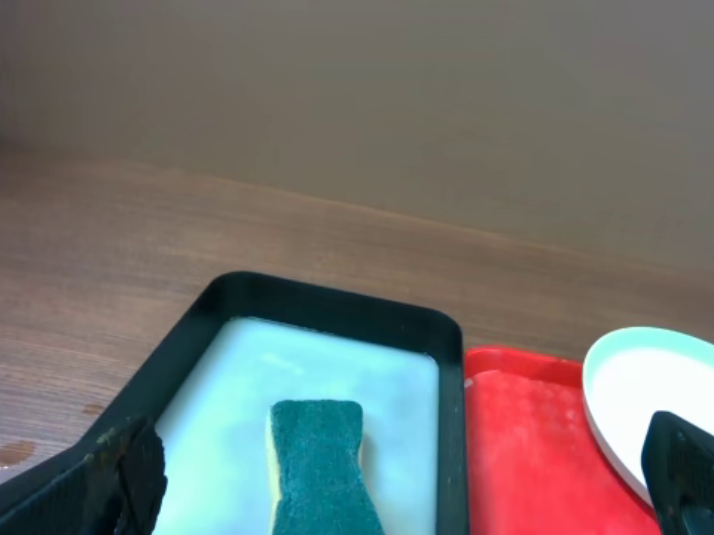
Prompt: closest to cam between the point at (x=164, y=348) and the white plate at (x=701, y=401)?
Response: The point at (x=164, y=348)

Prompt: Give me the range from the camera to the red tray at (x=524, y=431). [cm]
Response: 32.5 cm

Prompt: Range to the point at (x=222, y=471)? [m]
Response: 0.275 m

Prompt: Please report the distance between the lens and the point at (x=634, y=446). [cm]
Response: 31.4 cm

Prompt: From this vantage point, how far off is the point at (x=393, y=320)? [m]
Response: 0.370 m

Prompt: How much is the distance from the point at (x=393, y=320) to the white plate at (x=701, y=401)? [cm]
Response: 25.4 cm

